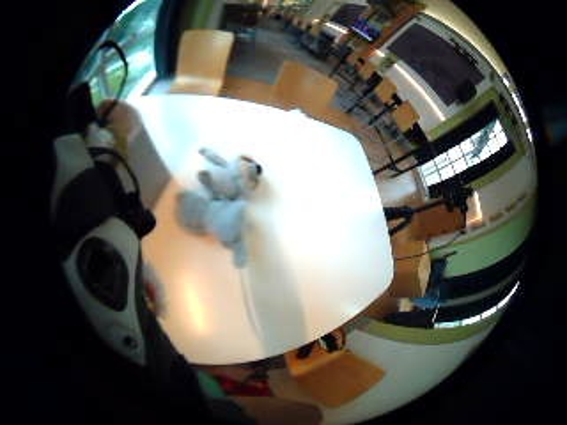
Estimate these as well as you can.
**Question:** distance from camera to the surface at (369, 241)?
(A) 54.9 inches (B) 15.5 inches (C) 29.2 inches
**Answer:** (B) 15.5 inches

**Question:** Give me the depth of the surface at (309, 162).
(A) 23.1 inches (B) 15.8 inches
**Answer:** (B) 15.8 inches

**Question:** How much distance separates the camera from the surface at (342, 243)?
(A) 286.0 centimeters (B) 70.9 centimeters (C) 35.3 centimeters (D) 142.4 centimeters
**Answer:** (C) 35.3 centimeters

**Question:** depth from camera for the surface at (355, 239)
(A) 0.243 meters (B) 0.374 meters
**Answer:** (B) 0.374 meters

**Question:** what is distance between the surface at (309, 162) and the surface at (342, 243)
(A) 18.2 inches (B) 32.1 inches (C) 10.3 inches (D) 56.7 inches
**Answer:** (C) 10.3 inches

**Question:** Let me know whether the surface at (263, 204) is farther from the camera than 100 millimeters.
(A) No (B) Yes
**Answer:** (B) Yes

